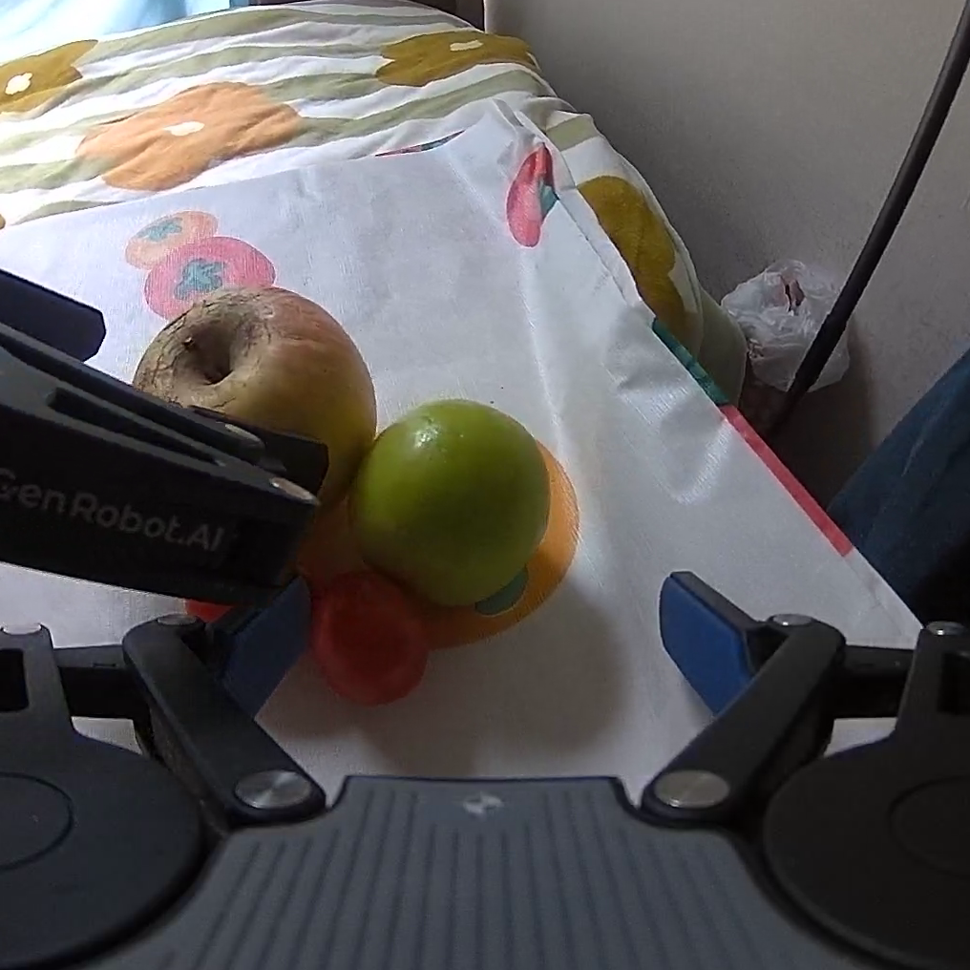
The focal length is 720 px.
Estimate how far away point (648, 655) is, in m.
0.178
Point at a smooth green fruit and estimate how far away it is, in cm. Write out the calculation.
Position in the image: (451, 488)
Edges: (401, 582), (504, 414)
Apparent size = √((504 − 401)² + (582 − 414)²) = 197 px
True size ≈ 5.0 cm
Depth = focal length × true size ÷ apparent size = 720 × 5.0 ÷ 197 = 18.3 cm
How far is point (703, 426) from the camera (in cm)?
17.9
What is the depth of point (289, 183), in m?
0.350
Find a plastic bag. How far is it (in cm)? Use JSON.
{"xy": [780, 307], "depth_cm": 73.5}
